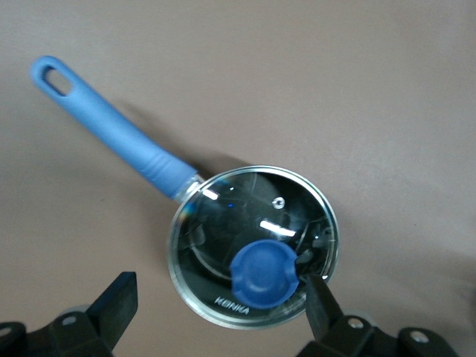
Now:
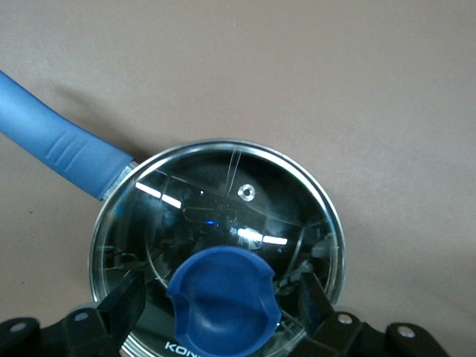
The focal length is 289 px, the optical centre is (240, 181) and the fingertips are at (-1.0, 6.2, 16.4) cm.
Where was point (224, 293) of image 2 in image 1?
[264, 268]
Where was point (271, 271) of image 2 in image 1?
[295, 255]
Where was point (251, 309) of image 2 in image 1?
[280, 278]
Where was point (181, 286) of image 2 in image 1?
[240, 263]
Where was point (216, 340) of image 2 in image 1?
[257, 295]
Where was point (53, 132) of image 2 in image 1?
[150, 154]
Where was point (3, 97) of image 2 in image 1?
[118, 129]
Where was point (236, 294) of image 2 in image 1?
[272, 269]
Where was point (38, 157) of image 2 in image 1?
[137, 170]
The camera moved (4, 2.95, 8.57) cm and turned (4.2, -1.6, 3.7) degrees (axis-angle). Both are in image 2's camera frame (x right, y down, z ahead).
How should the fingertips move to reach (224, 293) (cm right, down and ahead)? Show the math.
Match in image 1: (264, 268)
Lens distortion: small
With the camera's turn undone = (264, 268) rotated by (-4.2, 1.6, -3.7) degrees = (279, 290)
Disparity in x = 279 - 224 = 55 px
Pixels from centre = 279 - 240 = 39 px
Depth = (focal length * move right - pixels from centre * move ahead) / disparity = (289 * 4 - 39 * 8.57) / 55 = (1156 - 334.23) / 55 = 821.77 / 55 = 14.9 cm
Right of the camera = (x - centre x) * depth / focal length = (224 - 240) * 14.9 / 289 = -0.8 cm
Down from the camera = (y - centre y) * depth / focal length = (293 - 181) * 14.9 / 289 = 5.8 cm
Offset = (right, down, depth) - fingertips = (-0.8, 5.8, 14.9) - (-1.0, 6.2, 16.4) = (0.2, -0.4, -1.5) cm
Is that point where the fingertips would close? yes
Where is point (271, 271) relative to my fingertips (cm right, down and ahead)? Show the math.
Match in image 1: (295, 255)
Lens distortion: small
With the camera's turn undone = (295, 255) rotated by (-4.2, 1.6, -3.7) degrees = (310, 274)
Disparity in x = 310 - 271 = 39 px
Pixels from centre = 310 - 240 = 70 px
Depth = (focal length * move right - pixels from centre * move ahead) / disparity = (289 * 4 - 70 * 8.57) / 39 = (1156 - 599.9) / 39 = 556.1 / 39 = 14.3 cm
Right of the camera = (x - centre x) * depth / focal length = (271 - 240) * 14.3 / 289 = 1.5 cm
Down from the camera = (y - centre y) * depth / focal length = (271 - 181) * 14.3 / 289 = 4.5 cm
Offset = (right, down, depth) - fingertips = (1.5, 4.5, 14.3) - (-1.0, 6.2, 16.4) = (2.5, -1.7, -2.1) cm
Is that point where the fingertips would close? no
